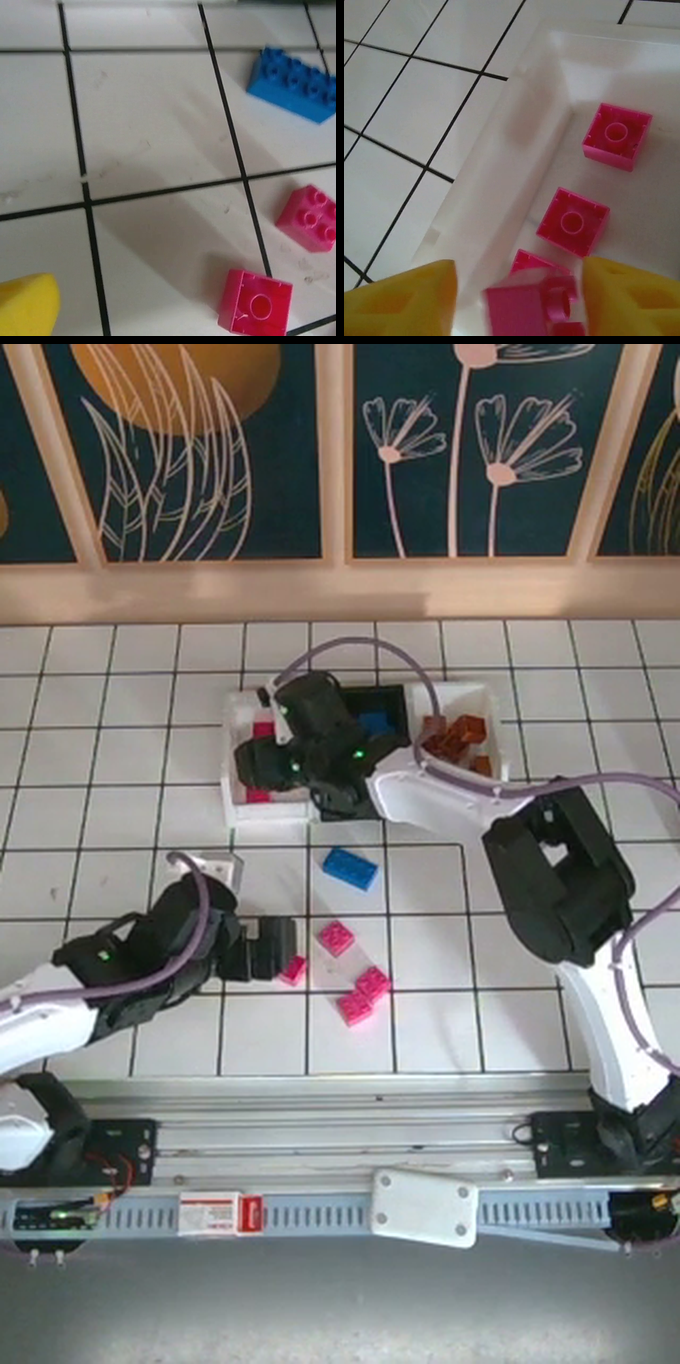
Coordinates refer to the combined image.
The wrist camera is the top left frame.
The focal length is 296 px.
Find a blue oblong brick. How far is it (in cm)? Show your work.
Location: (294, 84)
Endpoints: (285, 109), (305, 63)
Apparent size = sqrt((305 - 285)^2 + (109 - 63)^2) = 50 px
Physical size: about 3.5 cm
Distance = focal length * physical size / apparent size = 296 * 3.5 / 50 = 20.7 cm
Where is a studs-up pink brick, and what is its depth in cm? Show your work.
Location: (311, 217)
Endpoints: (297, 242), (328, 196)
Apparent size = sqrt((328 - 297)^2 + (242 - 196)^2) = 55 px
Physical size: about 3.6 cm
Distance = focal length * physical size / apparent size = 296 * 3.6 / 55 = 19.4 cm
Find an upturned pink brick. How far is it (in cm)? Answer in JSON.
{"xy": [256, 305], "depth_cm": 15.9}
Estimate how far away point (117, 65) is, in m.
0.193
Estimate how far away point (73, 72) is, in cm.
18.4
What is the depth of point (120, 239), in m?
0.166
